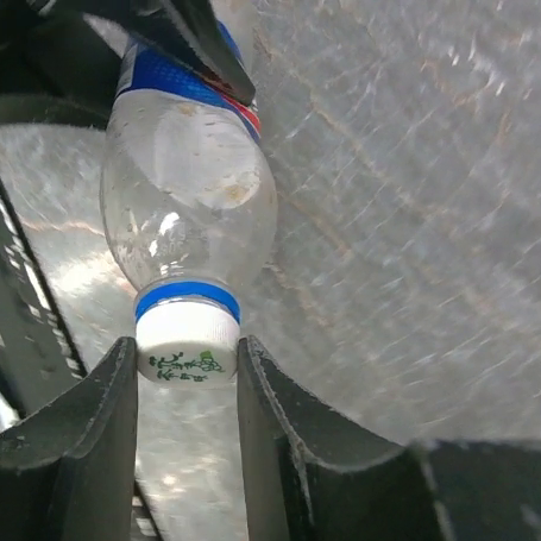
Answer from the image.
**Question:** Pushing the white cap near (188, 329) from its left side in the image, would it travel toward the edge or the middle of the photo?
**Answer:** The middle

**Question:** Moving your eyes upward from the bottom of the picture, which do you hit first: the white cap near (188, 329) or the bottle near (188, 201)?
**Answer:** The white cap

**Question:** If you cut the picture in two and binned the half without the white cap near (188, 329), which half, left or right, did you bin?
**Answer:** Right

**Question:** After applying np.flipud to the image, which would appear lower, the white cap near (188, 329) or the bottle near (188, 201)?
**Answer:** The bottle

